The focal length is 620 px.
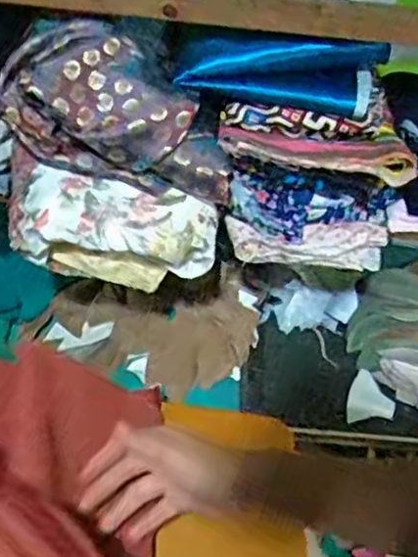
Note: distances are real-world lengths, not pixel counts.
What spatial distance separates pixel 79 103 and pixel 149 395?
34.2 cm

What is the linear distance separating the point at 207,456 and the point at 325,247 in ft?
0.924

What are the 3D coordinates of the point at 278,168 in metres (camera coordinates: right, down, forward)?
(0.069, -0.109, 0.607)

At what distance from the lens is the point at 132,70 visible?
55.4 cm

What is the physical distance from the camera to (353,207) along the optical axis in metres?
0.664

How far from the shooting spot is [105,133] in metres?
0.552

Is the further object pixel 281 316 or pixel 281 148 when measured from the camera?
pixel 281 316

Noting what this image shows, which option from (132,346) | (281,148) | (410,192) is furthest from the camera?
(132,346)

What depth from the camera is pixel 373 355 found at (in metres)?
0.854

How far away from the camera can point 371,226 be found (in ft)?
2.198

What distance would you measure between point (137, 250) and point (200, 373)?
11.55 inches

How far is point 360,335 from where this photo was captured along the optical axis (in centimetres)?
86.9

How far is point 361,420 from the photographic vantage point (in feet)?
2.672

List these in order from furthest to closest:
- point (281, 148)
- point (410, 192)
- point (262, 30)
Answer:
point (410, 192)
point (281, 148)
point (262, 30)

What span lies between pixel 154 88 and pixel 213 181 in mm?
106

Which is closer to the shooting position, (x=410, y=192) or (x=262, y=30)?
(x=262, y=30)

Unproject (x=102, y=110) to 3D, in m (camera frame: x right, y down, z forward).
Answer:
(-0.097, -0.153, 0.550)

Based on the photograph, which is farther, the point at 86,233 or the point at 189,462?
the point at 86,233

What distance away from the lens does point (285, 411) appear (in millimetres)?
823

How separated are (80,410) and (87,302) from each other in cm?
36.7

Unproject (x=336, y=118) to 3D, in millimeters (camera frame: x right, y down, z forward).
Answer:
(122, -153, 579)

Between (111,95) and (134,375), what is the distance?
415 millimetres

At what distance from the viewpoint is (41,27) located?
54.2 centimetres
